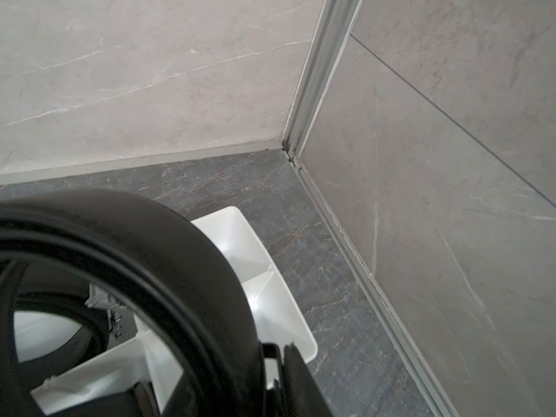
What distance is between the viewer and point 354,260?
16.31 inches

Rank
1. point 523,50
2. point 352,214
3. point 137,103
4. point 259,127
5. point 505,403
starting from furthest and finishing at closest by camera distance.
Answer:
point 259,127 → point 352,214 → point 137,103 → point 505,403 → point 523,50

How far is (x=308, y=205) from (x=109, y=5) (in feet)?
1.157

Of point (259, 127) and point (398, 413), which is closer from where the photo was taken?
point (398, 413)

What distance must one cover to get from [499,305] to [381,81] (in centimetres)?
28.0

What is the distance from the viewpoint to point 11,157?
32.2 centimetres

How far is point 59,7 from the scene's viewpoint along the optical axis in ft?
0.824

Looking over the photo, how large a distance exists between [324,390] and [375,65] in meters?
0.382

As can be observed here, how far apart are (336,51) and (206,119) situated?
0.756ft

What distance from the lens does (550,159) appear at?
0.240m

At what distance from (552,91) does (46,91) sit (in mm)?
516

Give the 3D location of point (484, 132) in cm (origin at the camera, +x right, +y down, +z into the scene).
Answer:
(20.1, -6.9, 27.5)

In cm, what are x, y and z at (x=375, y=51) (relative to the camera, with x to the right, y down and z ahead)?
(12.8, -19.7, 36.2)

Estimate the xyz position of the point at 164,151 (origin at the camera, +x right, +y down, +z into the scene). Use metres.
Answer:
(-0.199, -0.091, 0.428)

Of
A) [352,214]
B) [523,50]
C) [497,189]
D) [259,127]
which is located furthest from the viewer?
[259,127]

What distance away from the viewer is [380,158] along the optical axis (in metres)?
0.389

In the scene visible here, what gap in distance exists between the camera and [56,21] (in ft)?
0.847

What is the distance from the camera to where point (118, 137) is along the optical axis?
1.232 feet

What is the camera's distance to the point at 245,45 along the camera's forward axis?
0.372 metres

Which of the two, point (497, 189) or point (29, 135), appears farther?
point (29, 135)

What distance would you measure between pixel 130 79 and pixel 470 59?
1.290 ft

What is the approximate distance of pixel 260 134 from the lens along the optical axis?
1.661 feet

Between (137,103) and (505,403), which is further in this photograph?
(137,103)
